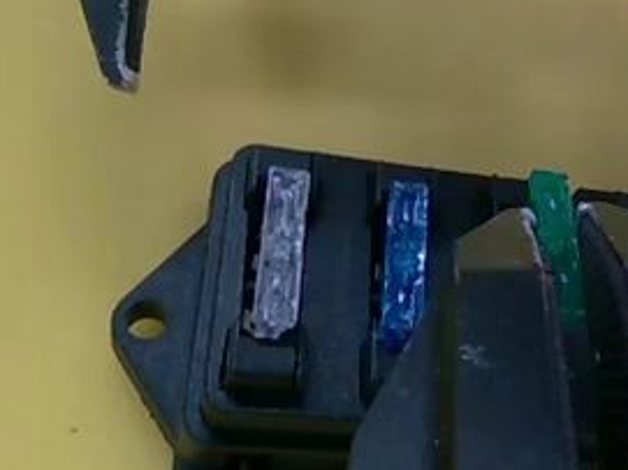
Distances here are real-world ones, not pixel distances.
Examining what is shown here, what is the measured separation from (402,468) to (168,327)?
66 millimetres

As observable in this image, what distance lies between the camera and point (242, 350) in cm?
11.1

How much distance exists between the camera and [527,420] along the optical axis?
0.062 meters

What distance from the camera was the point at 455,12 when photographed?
168mm

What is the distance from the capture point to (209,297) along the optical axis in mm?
121

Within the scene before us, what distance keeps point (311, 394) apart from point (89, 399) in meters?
0.034

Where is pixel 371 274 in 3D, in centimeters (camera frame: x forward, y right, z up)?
(12.4, 0.8, -0.5)

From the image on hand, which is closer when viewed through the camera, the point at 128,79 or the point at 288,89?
the point at 128,79

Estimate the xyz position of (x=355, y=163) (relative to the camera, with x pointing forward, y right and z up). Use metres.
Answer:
(0.132, 0.006, 0.010)

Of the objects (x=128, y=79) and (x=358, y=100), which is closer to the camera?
(x=128, y=79)

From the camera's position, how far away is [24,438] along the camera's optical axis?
12.6 centimetres

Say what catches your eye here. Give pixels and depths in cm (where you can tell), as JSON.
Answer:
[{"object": "fuse box", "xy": [344, 274], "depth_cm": 12.3}, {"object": "green fuse", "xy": [555, 221]}]

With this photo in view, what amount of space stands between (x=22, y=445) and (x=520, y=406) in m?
0.081

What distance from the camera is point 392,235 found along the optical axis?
0.405 ft

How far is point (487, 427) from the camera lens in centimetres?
6.2

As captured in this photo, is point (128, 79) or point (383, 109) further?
point (383, 109)

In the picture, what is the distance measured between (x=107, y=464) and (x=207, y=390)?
23mm

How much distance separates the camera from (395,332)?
0.117 m
